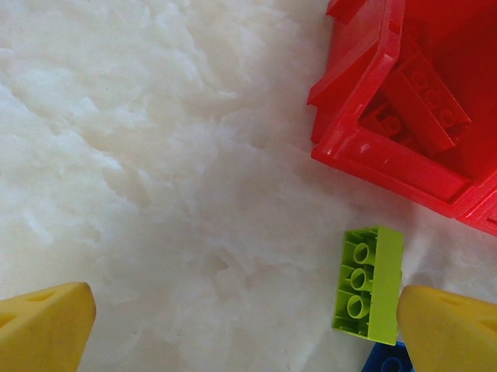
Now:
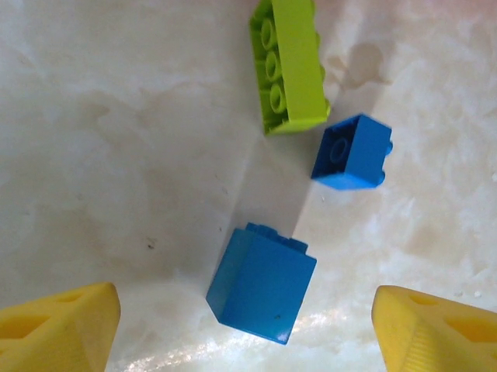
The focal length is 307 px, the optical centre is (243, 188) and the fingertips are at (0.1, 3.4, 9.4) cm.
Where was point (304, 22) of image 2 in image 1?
[396, 262]
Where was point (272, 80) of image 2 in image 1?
[355, 289]
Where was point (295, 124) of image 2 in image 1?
[369, 340]
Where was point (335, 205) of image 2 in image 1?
out of view
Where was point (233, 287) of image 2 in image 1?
out of view
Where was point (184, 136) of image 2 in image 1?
[273, 307]
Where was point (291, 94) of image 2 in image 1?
[375, 317]
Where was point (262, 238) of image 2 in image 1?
out of view
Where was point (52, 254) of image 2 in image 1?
out of view
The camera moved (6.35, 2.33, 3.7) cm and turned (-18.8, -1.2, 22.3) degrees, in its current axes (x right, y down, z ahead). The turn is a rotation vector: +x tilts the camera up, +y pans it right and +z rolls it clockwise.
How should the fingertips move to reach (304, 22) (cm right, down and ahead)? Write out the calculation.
In image 1: (396, 262)
Lens distortion: small
Without the rotation = (396, 262) rotated by (18.8, 1.2, -22.3) degrees = (402, 97)
Disparity in x = 402 - 304 = 98 px
Pixels from centre = 402 - 243 = 159 px
Depth = (focal length × move right - pixels from centre × move ahead) / disparity = (307 × 6.35 - 159 × 3.7) / 98 = (1949.45 - 588.3) / 98 = 1361.15 / 98 = 13.9 cm
Right of the camera = (x - centre x) × depth / focal length = (304 - 243) × 13.9 / 307 = 2.8 cm
Down from the camera = (y - centre y) × depth / focal length = (22 - 188) × 13.9 / 307 = -7.5 cm
Offset = (right, down, depth) - fingertips = (2.8, -7.5, 13.9) - (0.1, 3.4, 9.4) = (2.7, -10.9, 4.5) cm
Between the fingers? no
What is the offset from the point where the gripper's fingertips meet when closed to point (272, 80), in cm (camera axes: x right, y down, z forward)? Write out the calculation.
In image 1: (355, 289)
Lens distortion: small
Without the rotation = (355, 289) rotated by (18.8, 1.2, -22.3) degrees = (369, 138)
Disparity in x = 369 - 272 = 97 px
Pixels from centre = 369 - 243 = 126 px
Depth = (focal length × move right - pixels from centre × move ahead) / disparity = (307 × 6.35 - 126 × 3.7) / 97 = (1949.45 - 466.2) / 97 = 1483.25 / 97 = 15.3 cm
Right of the camera = (x - centre x) × depth / focal length = (272 - 243) × 15.3 / 307 = 1.4 cm
Down from the camera = (y - centre y) × depth / focal length = (80 - 188) × 15.3 / 307 = -5.4 cm
Offset = (right, down, depth) - fingertips = (1.4, -5.4, 15.3) - (0.1, 3.4, 9.4) = (1.3, -8.8, 5.9) cm
Between the fingers? no
